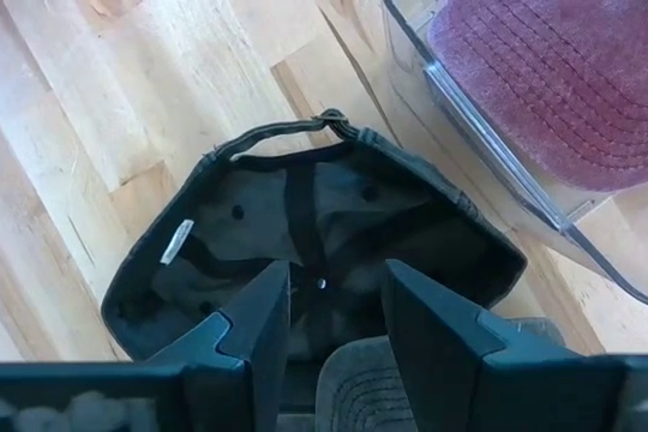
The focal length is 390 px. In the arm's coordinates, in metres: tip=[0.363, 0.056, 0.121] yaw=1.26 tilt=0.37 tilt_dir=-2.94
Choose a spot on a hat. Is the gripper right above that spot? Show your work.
Hat: pixel (345, 205)
Going straight down, the gripper lands at: (363, 240)
Offset right in the image: about -0.012 m
Offset up in the image: about 0.020 m
Image right, in the arm's axes = (cos(yaw), sin(yaw)) = (cos(1.26), sin(1.26)) = (0.306, 0.952)
Image up, in the arm's axes = (-sin(yaw), cos(yaw)) = (-0.952, 0.306)
Move = offset right * image right + offset up * image up = -0.012 * (0.306, 0.952) + 0.020 * (-0.952, 0.306) = (-0.023, -0.005) m
Goal = tip + move = (0.363, 0.056) + (-0.023, -0.005) = (0.340, 0.051) m
Distance to move = sqrt((-0.023)^2 + (-0.005)^2) = 0.024 m
Lined up (within 0.02 m)? 0.024 >= 0.02, so no
